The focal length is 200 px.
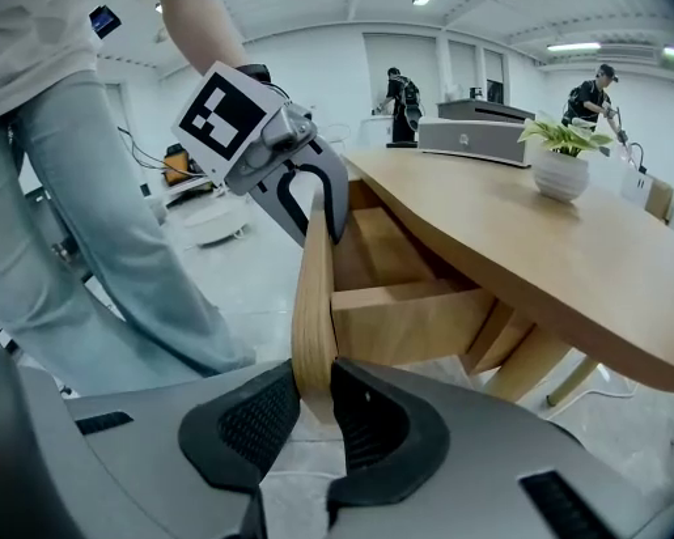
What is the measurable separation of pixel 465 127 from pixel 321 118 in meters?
3.862

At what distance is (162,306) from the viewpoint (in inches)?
11.07

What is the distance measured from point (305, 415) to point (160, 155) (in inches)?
189.46

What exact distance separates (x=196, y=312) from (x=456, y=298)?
1.465ft

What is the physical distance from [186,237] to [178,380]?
1.501 meters

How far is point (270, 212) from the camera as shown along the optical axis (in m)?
0.197

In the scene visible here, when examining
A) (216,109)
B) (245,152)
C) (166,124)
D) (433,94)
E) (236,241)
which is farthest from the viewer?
(433,94)

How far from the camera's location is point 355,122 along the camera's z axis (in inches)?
127.55

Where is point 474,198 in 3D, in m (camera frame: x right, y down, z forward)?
(0.115, -0.058, 0.142)

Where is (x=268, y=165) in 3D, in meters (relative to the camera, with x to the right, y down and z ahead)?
(-0.065, -0.102, 0.171)

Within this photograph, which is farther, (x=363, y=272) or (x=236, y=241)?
(x=236, y=241)

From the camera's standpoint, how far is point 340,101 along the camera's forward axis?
3003 mm

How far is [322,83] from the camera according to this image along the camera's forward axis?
9.148 ft

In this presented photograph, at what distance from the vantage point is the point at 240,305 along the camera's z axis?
698 millimetres

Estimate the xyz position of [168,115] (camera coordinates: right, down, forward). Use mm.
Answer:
(-3165, -2965, 2358)

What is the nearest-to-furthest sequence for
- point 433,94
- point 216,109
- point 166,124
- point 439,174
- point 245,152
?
point 216,109 < point 245,152 < point 439,174 < point 166,124 < point 433,94

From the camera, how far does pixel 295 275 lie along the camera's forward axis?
2.724 ft

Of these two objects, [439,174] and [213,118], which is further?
[439,174]

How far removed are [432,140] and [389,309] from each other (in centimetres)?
44.1

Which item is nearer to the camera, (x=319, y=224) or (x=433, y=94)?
(x=319, y=224)

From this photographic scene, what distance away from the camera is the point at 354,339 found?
0.123m

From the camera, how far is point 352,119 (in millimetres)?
3205

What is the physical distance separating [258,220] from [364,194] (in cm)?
121.8
